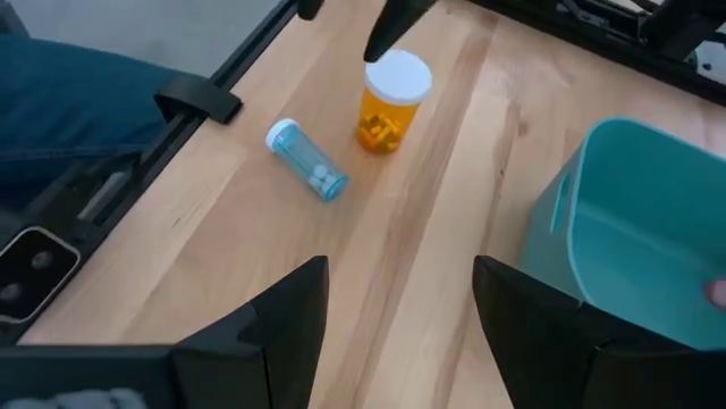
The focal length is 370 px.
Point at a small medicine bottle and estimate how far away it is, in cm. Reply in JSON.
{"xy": [399, 80], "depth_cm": 24.0}
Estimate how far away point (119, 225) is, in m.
0.230
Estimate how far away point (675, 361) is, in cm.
4.4
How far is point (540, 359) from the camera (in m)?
0.072
